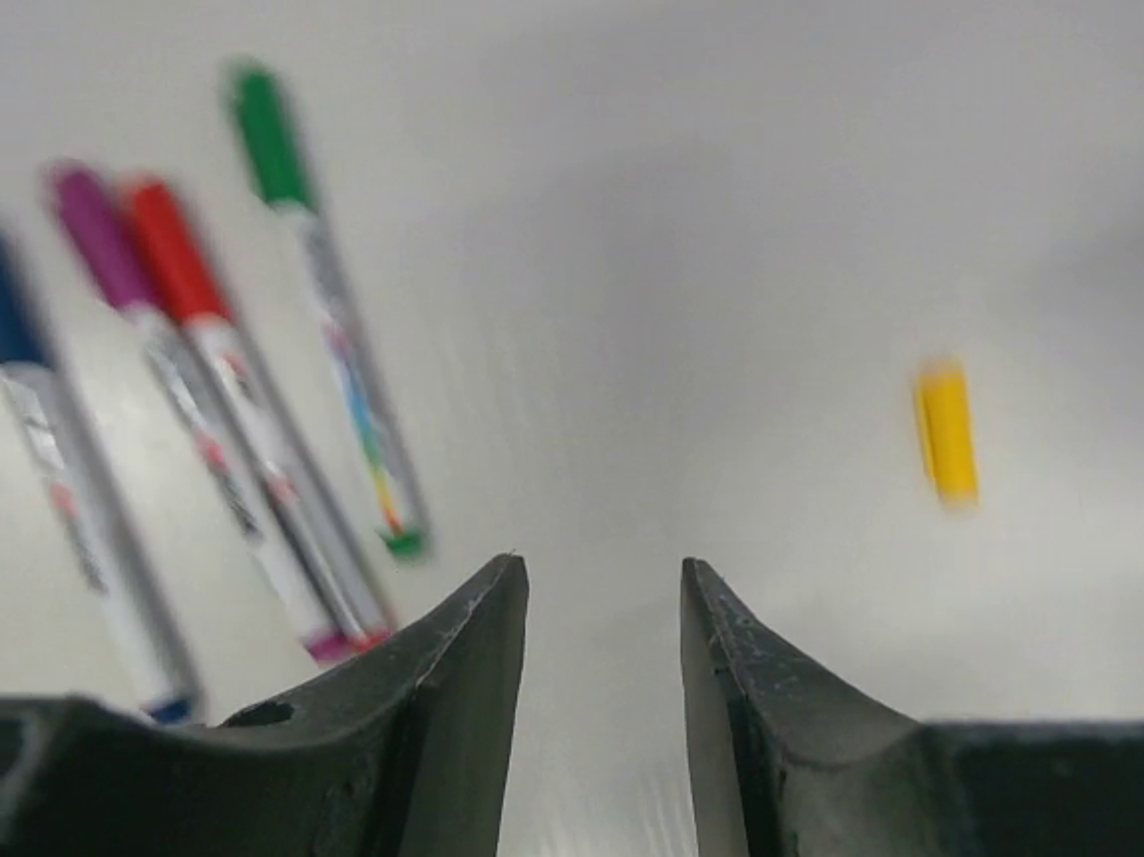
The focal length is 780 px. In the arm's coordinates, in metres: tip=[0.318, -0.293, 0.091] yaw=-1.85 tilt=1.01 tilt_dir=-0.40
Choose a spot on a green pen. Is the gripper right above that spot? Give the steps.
Green pen: at (259, 110)
Where the gripper would land: (594, 582)
Error right in the picture ≈ -0.094 m
Error up in the picture ≈ 0.127 m
Picture right, in the arm's axes = (cos(yaw), sin(yaw)) = (cos(-1.85), sin(-1.85)) = (-0.276, -0.961)
Picture up, in the arm's axes = (-sin(yaw), cos(yaw)) = (0.961, -0.276)
Move = error right × picture right + error up × picture up = -0.094 × (-0.276, -0.961) + 0.127 × (0.961, -0.276) = (0.148, 0.055) m
Target = tip + move = (0.318, -0.293) + (0.148, 0.055) = (0.466, -0.238) m
Length of the move = √(0.148² + 0.055²) = 0.158 m
Lined up (within 0.02 m)? 0.158 ≥ 0.02, so no
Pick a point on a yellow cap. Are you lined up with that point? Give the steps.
Yellow cap: at (944, 422)
Where the gripper would land: (594, 582)
Error right in the picture ≈ 0.105 m
Error up in the picture ≈ 0.048 m
Picture right, in the arm's axes = (cos(yaw), sin(yaw)) = (cos(-1.85), sin(-1.85)) = (-0.276, -0.961)
Picture up, in the arm's axes = (-sin(yaw), cos(yaw)) = (0.961, -0.276)
Move = error right × picture right + error up × picture up = 0.105 × (-0.276, -0.961) + 0.048 × (0.961, -0.276) = (0.017, -0.114) m
Target = tip + move = (0.318, -0.293) + (0.017, -0.114) = (0.335, -0.407) m
Length of the move = √(0.017² + (-0.114)²) = 0.115 m
Lined up (within 0.02 m)? 0.115 ≥ 0.02, so no
